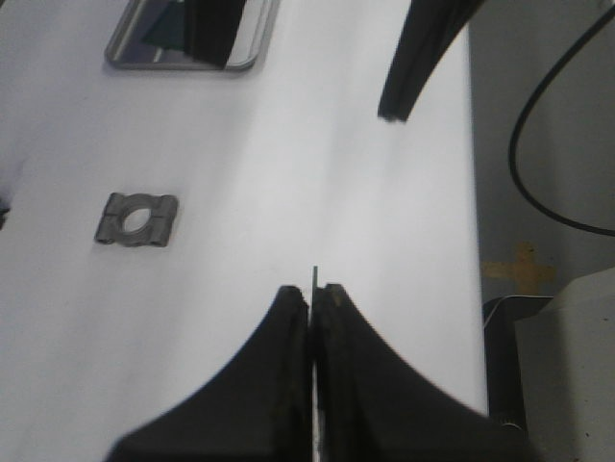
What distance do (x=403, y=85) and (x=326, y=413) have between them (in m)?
0.101

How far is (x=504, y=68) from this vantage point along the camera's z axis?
1372 millimetres

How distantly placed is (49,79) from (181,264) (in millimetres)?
249

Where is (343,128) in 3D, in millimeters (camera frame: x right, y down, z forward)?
(28, -65, 377)

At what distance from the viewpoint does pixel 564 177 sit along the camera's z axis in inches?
46.59

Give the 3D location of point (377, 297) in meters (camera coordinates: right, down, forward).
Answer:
(0.045, 0.057, 0.306)

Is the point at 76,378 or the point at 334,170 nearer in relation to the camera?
the point at 76,378

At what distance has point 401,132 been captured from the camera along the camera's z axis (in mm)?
368

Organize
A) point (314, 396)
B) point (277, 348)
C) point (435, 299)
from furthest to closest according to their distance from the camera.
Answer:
point (435, 299), point (314, 396), point (277, 348)

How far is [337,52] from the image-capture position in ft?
1.375

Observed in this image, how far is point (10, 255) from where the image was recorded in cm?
35.6

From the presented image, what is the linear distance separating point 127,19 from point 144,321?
307 mm

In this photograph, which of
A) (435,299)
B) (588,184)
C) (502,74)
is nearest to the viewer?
(435,299)

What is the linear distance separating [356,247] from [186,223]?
0.127 m

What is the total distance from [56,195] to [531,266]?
1014mm

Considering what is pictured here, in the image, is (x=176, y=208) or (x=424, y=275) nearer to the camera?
(x=424, y=275)

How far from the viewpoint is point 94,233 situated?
35.6cm

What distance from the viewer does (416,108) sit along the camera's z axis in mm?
378

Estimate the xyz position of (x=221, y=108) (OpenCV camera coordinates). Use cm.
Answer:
(-7.4, -8.7, 40.4)

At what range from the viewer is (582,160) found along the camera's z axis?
3.935ft

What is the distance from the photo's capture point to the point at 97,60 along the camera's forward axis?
45.2 centimetres

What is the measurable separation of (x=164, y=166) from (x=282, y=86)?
0.120 meters

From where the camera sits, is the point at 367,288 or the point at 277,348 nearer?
the point at 277,348
